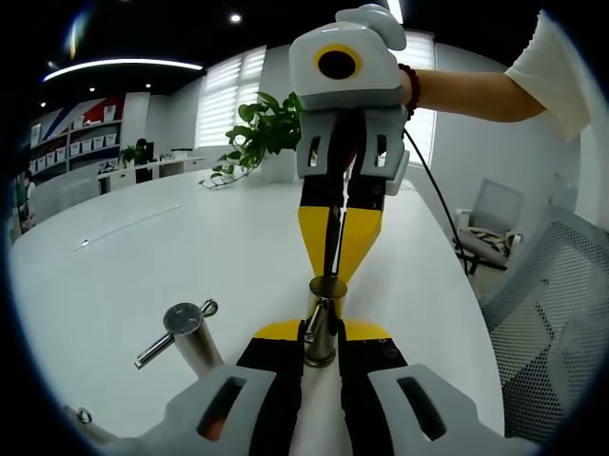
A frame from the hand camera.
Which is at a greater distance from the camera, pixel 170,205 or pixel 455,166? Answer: pixel 455,166
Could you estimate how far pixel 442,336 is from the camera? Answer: roughly 0.14 meters
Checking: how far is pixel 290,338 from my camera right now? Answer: roughly 0.08 meters
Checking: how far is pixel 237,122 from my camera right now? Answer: roughly 2.80 meters
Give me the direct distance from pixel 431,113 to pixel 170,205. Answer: roughly 2.42 meters
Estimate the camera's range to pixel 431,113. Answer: roughly 1.70 meters
